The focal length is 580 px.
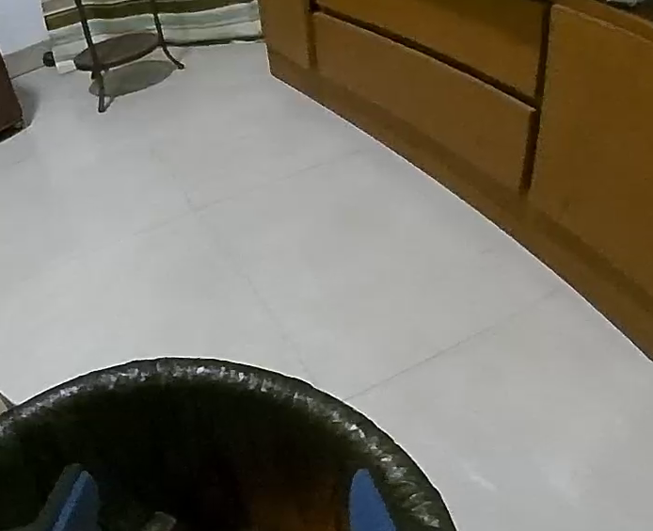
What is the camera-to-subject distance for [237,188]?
1.25 meters

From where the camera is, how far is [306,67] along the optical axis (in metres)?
1.46

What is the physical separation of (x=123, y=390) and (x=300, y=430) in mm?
86

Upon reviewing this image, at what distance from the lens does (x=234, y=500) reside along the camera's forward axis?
29.8 centimetres

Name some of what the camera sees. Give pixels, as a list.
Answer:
- black-lined bin [399,481]

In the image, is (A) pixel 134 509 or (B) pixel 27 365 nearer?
(A) pixel 134 509

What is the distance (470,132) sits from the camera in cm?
103.5

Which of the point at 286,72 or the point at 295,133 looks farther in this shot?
the point at 286,72

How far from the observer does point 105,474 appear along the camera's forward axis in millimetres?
262

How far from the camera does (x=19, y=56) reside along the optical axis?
1.97 metres

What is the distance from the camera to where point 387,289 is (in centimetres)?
99.6

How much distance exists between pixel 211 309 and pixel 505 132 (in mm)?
595

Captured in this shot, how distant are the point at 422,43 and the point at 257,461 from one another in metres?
0.95

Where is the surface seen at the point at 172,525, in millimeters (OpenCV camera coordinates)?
(-76, 131, 267)

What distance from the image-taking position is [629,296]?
0.85 meters

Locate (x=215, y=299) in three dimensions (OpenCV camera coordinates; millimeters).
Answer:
(-192, 59, 1003)

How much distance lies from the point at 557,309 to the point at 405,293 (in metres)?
0.27

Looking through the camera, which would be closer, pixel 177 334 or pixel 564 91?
pixel 564 91
